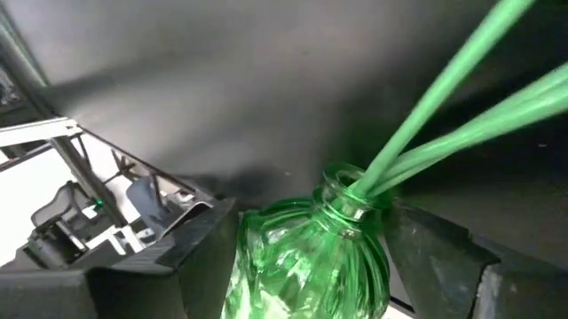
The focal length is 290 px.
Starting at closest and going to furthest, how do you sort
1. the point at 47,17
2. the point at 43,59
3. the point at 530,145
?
1. the point at 530,145
2. the point at 47,17
3. the point at 43,59

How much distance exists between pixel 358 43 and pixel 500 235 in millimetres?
82

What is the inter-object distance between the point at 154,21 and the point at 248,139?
0.078 m

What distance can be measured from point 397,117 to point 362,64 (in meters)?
0.021

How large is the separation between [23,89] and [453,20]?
0.576 meters

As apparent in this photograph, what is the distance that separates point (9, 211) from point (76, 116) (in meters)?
3.426

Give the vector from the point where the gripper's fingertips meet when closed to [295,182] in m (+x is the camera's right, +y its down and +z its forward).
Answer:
(-0.007, -0.006, 0.045)

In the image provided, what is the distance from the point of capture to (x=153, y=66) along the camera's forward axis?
0.174m

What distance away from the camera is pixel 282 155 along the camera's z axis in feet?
0.484

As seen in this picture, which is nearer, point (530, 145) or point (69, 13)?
point (530, 145)

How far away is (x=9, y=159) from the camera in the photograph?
2.668 m

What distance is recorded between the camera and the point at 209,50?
5.33 inches

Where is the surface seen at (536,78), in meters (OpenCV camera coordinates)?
(0.060, -0.020, 0.069)

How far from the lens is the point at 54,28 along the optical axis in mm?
237

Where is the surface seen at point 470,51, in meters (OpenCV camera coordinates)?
(0.044, -0.027, 0.070)

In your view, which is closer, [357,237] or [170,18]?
[357,237]

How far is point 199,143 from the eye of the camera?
197 mm

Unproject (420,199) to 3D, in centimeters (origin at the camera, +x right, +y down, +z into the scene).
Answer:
(5.0, 1.5, 11.1)

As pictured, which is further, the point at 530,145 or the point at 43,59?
the point at 43,59

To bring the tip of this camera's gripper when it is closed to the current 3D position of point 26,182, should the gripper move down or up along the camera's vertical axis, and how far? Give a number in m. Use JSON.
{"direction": "down", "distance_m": 0.196}

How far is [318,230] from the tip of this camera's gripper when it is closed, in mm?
10

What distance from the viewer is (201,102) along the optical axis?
0.543 feet

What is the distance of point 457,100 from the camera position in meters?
0.082

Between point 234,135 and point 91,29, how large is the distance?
0.133 metres

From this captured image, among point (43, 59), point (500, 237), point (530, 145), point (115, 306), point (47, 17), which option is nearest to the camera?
point (115, 306)

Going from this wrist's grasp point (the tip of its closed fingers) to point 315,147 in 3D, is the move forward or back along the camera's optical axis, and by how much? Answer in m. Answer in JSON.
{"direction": "forward", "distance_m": 0.020}

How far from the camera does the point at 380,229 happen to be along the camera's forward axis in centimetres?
11.0
